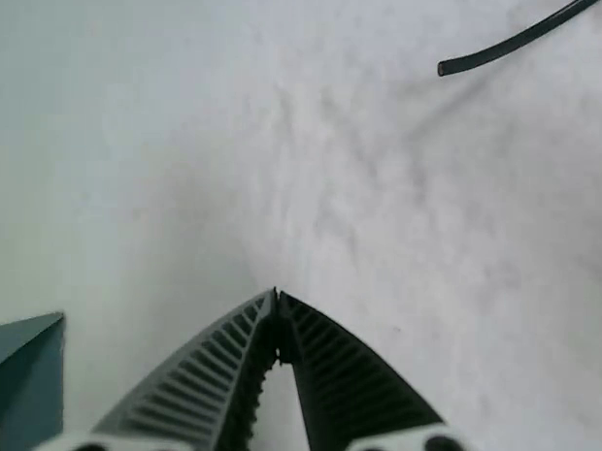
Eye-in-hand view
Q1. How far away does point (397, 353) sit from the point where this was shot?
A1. Approximately 162 mm.

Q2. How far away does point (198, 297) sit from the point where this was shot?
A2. Approximately 199 mm.

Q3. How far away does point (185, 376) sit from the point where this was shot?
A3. Approximately 91 mm.

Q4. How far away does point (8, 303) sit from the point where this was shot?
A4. Approximately 242 mm.

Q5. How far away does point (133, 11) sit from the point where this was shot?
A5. Approximately 262 mm.

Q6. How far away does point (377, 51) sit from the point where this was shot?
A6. Approximately 195 mm.

